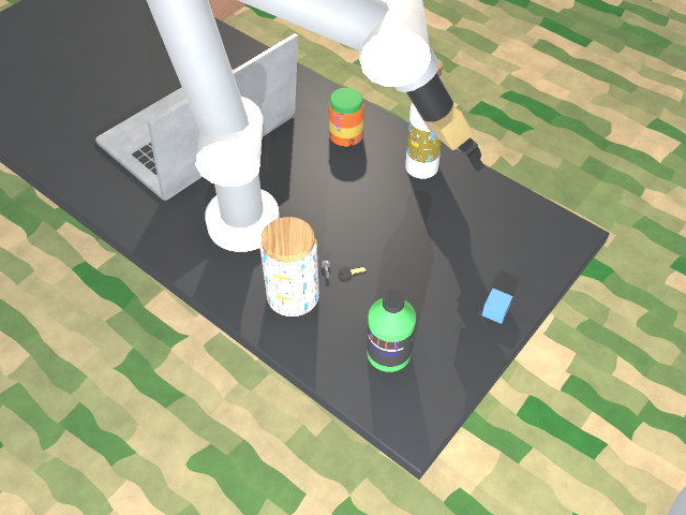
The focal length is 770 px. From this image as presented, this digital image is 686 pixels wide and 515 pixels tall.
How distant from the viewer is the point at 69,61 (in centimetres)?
157.8

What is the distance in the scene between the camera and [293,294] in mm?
1145

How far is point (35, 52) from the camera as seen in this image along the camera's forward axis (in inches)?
62.86

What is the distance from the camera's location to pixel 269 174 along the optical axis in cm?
138.5

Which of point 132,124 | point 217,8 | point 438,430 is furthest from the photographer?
point 217,8

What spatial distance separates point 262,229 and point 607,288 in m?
1.113

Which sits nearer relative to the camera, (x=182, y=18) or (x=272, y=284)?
(x=182, y=18)

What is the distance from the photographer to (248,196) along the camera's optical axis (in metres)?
1.212

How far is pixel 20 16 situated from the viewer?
1.671 metres

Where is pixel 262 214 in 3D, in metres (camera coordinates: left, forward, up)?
(0.135, 1.279, 0.072)

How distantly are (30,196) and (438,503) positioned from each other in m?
1.409

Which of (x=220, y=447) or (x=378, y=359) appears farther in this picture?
(x=220, y=447)

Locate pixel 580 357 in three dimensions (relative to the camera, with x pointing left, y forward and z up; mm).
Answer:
(-582, 1871, -246)

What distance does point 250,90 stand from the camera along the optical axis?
1.313 metres

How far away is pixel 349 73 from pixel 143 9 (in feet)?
3.145

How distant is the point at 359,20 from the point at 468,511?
1.102 metres

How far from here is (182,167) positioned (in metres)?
1.315
